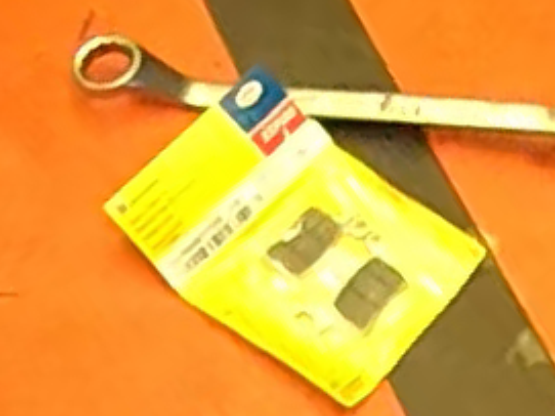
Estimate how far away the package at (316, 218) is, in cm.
75.5
